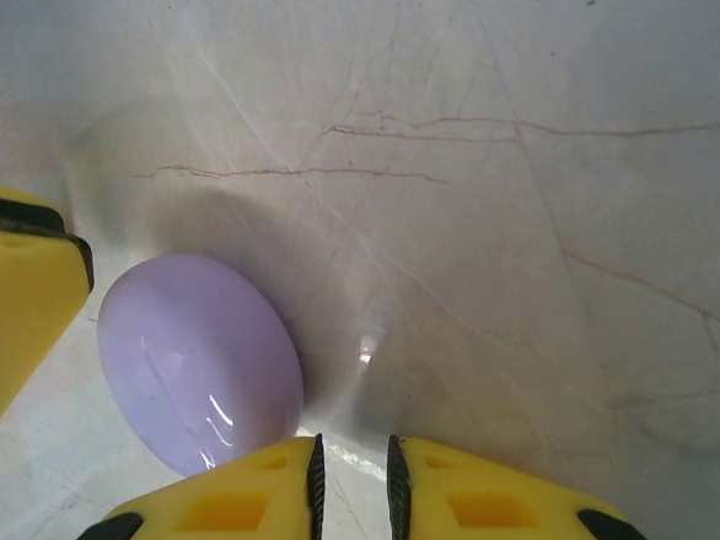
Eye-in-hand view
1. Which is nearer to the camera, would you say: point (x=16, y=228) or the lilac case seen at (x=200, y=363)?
The lilac case seen at (x=200, y=363) is closer.
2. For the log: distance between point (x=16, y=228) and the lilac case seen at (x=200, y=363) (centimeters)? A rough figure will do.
Straight line: 7 cm.
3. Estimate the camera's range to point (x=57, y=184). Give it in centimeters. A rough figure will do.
It's about 13 cm away.
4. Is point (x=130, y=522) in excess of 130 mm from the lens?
No.
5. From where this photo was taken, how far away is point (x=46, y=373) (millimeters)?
Roughly 172 mm.
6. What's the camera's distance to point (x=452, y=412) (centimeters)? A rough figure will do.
Depth: 8 cm.
